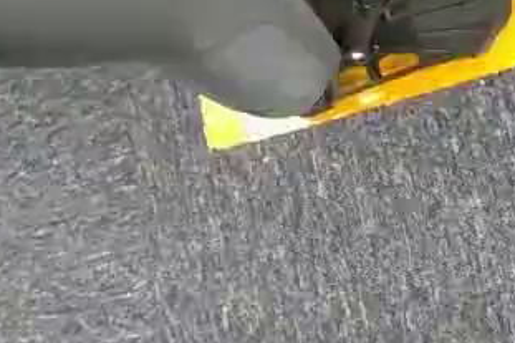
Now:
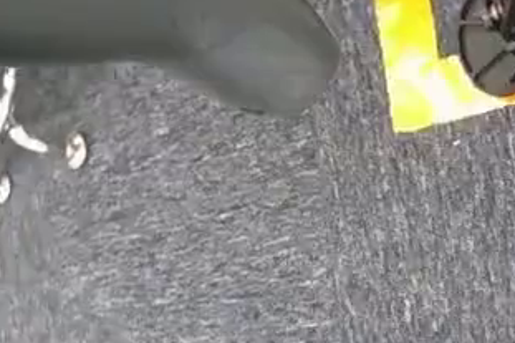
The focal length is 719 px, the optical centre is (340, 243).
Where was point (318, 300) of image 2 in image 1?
[139, 311]
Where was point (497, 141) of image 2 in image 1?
[302, 158]
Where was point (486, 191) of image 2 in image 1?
[293, 203]
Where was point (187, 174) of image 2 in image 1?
[2, 191]
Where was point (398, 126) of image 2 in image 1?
[211, 144]
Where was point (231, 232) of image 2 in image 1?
[49, 248]
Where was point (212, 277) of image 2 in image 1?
[30, 294]
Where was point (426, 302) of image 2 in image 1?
[242, 308]
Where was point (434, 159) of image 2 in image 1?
[245, 175]
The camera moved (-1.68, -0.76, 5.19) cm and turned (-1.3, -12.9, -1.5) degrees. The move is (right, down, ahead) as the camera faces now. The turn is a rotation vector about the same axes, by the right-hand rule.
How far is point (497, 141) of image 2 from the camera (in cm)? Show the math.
Same point in image 1: (302, 158)
Lens distortion: small
With the camera's turn undone = (302, 158) rotated by (1.3, 12.9, 1.5) degrees = (468, 141)
Disparity in x = 468 - 497 = -29 px
Pixels from centre = 468 - 340 = 128 px
Depth = (focal length * move right - pixels from centre * move ahead) / disparity = (719 * (-1.68) - 128 * 5.19) / (-29) = (-1207.92 - 664.32) / (-29) = -1872.24 / (-29) = 64.6 cm
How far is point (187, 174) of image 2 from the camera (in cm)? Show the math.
Same point in image 1: (2, 191)
Lens distortion: small
With the camera's turn undone = (2, 191) rotated by (1.3, 12.9, 1.5) degrees = (185, 173)
Disparity in x = 185 - 187 = -2 px, too small to triangulate
Estimated depth: about 87.3 cm
